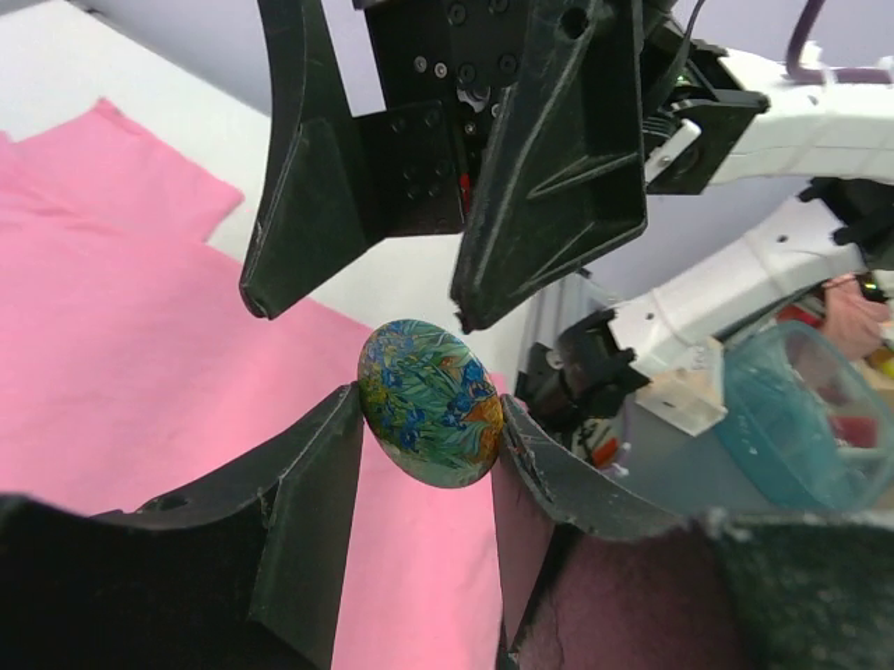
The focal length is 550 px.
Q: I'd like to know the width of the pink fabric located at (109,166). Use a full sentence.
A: From the image, the width of the pink fabric located at (109,166) is estimated at 18.4 cm.
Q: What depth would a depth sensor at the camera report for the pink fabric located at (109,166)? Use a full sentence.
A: The pink fabric located at (109,166) sits 54.7 cm from the camera.
